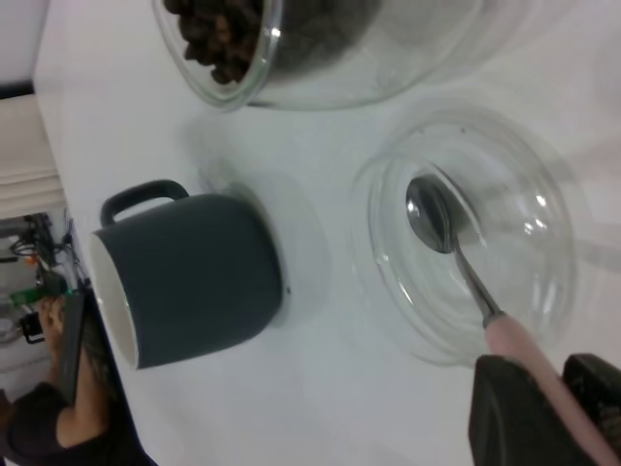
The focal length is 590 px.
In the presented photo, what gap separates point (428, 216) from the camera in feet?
0.68

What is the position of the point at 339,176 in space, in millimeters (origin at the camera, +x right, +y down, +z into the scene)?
(15, -28, 264)

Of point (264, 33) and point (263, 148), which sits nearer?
point (264, 33)

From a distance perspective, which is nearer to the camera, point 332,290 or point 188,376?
point 332,290

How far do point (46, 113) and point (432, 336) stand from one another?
2.535 feet

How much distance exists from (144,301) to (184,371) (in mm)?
311

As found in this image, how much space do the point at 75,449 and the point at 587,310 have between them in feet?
6.25

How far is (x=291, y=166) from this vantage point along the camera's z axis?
0.977 feet

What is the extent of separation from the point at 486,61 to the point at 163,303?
0.19 meters

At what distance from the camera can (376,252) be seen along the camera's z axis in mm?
253

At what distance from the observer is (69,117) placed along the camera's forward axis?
719 mm

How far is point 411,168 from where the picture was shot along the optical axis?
219mm

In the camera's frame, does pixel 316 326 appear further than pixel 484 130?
Yes

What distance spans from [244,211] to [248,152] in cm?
3.3

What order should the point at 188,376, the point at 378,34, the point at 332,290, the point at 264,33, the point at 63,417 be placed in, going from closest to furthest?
the point at 264,33, the point at 378,34, the point at 332,290, the point at 188,376, the point at 63,417

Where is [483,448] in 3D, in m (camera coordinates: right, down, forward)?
(0.035, 0.041, 0.117)

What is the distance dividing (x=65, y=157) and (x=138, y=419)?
1.299 ft

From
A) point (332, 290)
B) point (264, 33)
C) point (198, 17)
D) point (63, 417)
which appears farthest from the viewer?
point (63, 417)

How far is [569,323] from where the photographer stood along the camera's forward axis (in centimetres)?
18.1

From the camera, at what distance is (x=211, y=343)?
12.82 inches

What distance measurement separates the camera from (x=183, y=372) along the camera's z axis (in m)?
0.59

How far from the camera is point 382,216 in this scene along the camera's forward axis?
0.24m

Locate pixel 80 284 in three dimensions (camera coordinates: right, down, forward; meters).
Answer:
(-0.551, 0.114, 1.455)
